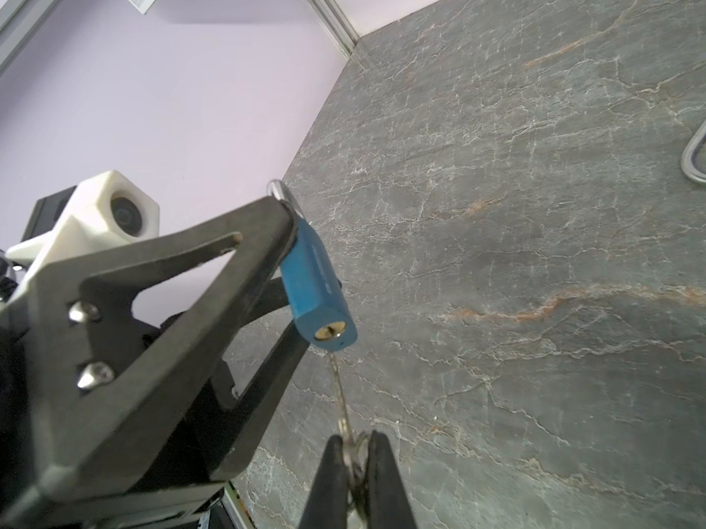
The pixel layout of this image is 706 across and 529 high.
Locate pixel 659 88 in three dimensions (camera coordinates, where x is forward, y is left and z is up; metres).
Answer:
(0.260, -0.236, 0.127)

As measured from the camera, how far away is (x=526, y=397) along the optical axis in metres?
0.228

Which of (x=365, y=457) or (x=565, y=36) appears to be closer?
(x=365, y=457)

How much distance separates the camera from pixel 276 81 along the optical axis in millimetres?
656

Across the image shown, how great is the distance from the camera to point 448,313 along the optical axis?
293 millimetres

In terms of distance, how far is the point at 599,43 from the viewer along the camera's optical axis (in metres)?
0.314

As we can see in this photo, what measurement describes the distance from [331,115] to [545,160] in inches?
16.62

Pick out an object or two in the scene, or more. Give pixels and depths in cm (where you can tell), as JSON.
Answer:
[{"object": "key", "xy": [339, 383]}, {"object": "blue padlock", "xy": [315, 278], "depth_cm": 10.2}]

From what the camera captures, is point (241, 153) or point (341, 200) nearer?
point (341, 200)

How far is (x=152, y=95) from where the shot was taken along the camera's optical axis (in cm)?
53.6

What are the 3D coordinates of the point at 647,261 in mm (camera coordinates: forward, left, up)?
(218, -188, 2)

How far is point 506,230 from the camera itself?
0.957 ft

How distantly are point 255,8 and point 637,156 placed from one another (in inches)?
25.52

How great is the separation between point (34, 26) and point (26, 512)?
23.37 inches

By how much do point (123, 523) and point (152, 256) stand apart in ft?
0.239

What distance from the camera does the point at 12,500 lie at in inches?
2.98

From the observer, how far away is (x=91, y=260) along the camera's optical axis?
10.8cm

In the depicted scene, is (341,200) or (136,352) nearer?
(136,352)
